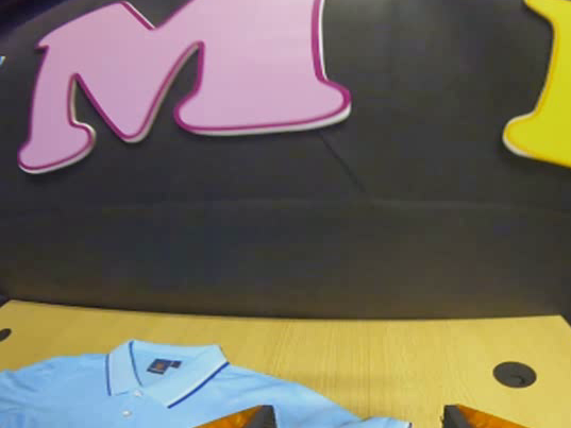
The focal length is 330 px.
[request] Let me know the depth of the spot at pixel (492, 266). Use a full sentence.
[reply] The camera sees the spot at pixel (492, 266) at a depth of 34.5 centimetres.
